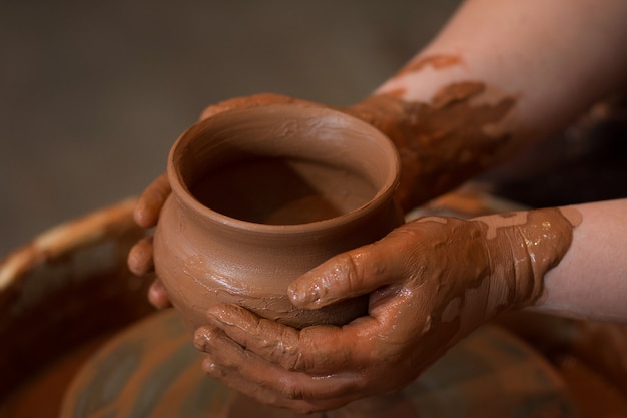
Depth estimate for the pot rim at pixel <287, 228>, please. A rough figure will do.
533mm
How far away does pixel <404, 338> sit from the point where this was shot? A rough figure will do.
554mm
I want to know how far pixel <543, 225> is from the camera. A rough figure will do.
611mm
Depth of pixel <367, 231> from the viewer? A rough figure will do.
561mm
